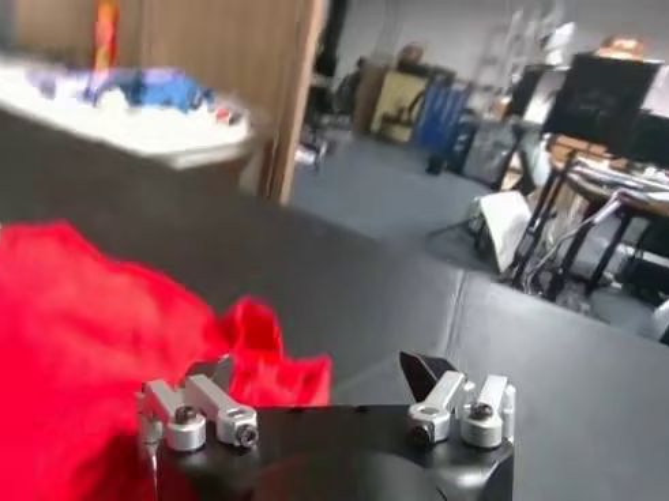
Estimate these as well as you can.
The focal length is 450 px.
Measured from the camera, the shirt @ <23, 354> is 20.1 cm away.
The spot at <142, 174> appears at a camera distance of 56.0 cm.
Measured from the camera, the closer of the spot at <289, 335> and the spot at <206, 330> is the spot at <206, 330>.
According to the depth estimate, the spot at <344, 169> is 469.0 cm from the camera.
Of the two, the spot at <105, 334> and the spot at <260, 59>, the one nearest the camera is the spot at <105, 334>.
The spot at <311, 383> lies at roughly 25.3 cm from the camera.
